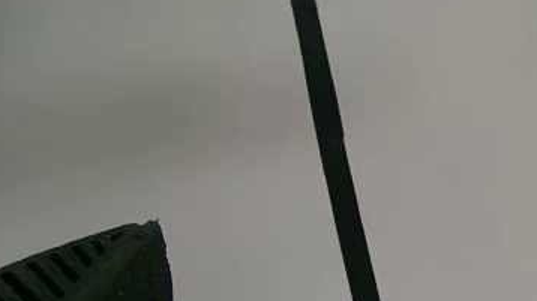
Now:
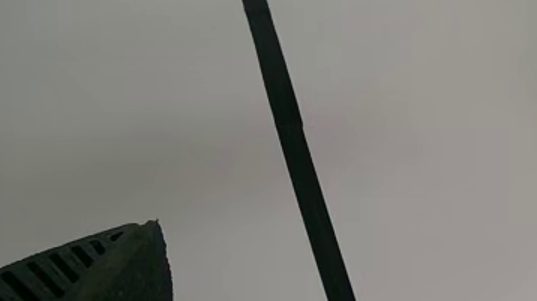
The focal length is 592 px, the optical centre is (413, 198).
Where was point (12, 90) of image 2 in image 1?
[53, 77]
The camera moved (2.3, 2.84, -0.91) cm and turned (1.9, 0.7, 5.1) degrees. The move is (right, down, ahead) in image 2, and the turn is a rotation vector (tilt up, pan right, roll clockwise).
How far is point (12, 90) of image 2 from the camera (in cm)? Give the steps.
Same point in image 1: (53, 77)
Lens distortion: too large to triangulate
Depth ≈ 40.9 cm
